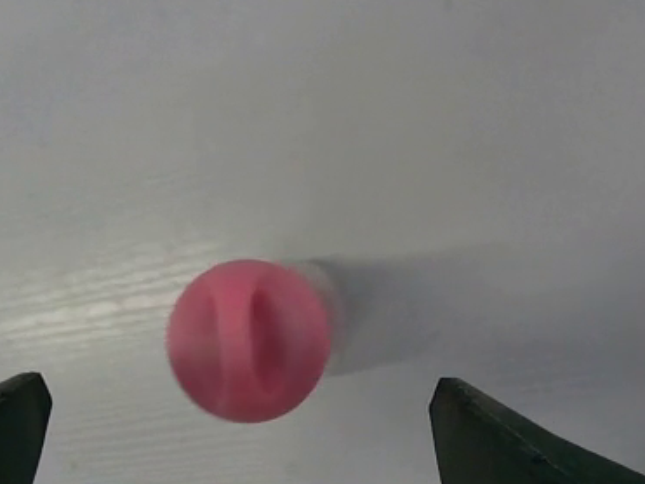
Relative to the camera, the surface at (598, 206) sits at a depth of 29 centimeters.
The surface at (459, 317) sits 29 centimeters from the camera.
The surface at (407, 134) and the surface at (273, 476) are 16 centimeters apart.
